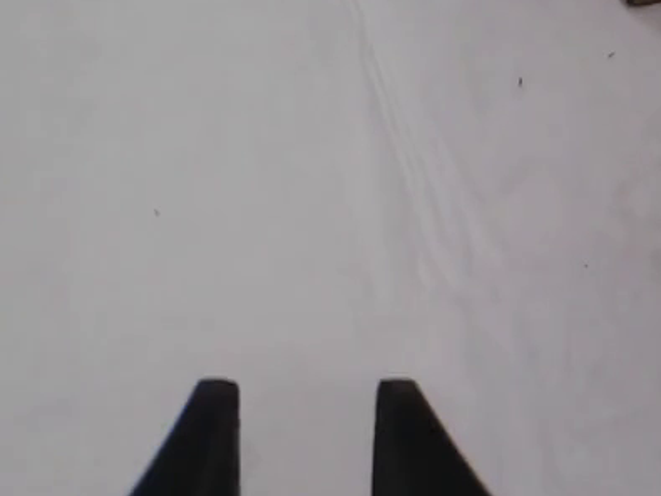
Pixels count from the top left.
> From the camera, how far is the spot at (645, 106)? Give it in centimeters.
Estimated at 35.4 centimeters.
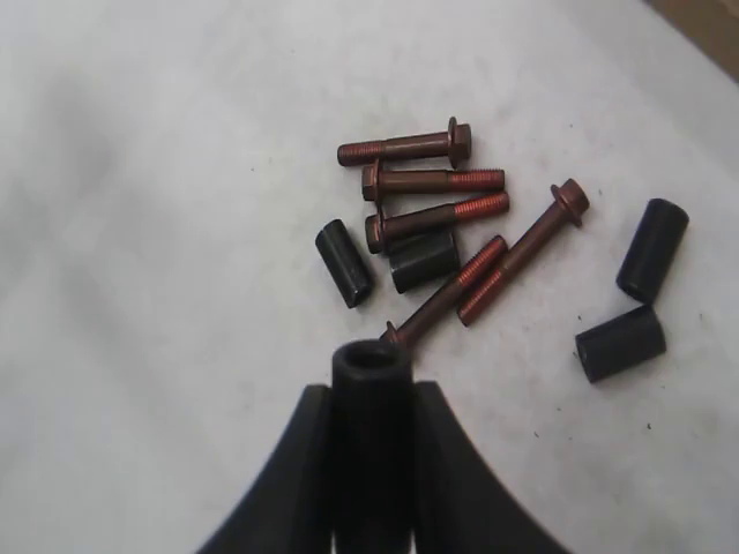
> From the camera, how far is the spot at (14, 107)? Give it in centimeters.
Estimated at 34.1 centimeters.
